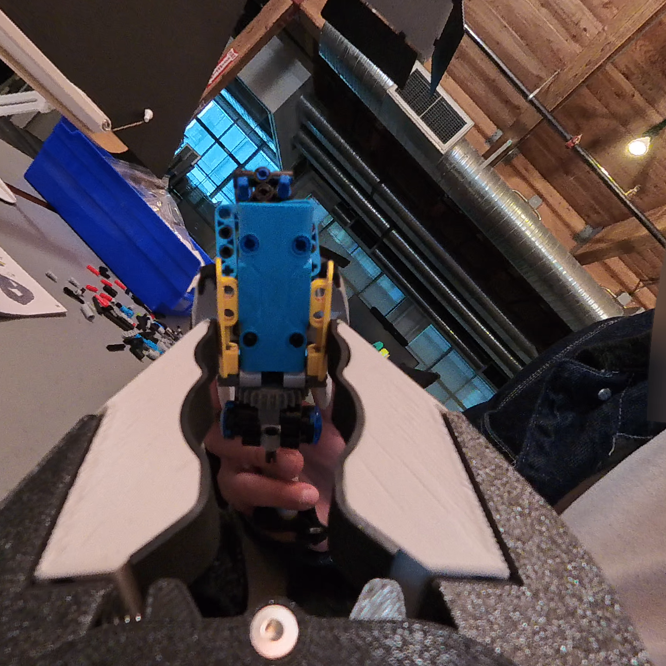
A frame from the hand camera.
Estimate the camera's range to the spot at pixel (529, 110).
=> 340.7 centimetres.
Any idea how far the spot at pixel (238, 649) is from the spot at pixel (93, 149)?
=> 64.7 centimetres.
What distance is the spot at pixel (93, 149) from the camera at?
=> 53.7 centimetres.
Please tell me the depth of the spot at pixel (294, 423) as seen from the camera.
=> 14.5 centimetres.
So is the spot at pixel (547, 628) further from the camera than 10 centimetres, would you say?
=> No.
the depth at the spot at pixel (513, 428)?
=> 39.3 centimetres.
